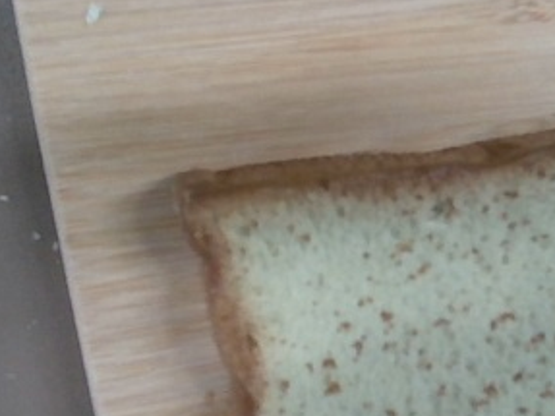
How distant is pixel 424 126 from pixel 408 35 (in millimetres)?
18

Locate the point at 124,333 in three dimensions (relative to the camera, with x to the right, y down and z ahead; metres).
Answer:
(-0.031, 0.026, 0.153)

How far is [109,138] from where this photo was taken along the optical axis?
0.145 meters

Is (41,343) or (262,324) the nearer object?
(262,324)

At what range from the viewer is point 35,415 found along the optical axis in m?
0.167

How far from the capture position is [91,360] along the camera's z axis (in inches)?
6.03

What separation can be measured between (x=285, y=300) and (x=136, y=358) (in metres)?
0.040

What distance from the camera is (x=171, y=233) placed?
151 mm

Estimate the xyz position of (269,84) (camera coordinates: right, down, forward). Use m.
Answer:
(-0.001, -0.024, 0.148)

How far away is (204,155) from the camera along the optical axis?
148 mm

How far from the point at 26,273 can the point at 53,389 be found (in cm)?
2.7

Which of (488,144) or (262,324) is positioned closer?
(262,324)

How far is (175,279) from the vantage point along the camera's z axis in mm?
152

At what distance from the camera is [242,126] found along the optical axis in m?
0.148

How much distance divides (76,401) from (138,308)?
0.106 ft

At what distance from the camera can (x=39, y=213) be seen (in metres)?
0.158

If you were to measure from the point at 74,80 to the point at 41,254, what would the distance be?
39mm

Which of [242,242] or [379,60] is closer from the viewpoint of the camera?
[242,242]

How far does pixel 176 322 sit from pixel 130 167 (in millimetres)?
33

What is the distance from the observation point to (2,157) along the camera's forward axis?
0.155 m

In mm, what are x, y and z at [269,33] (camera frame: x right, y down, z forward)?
(-1, -33, 146)
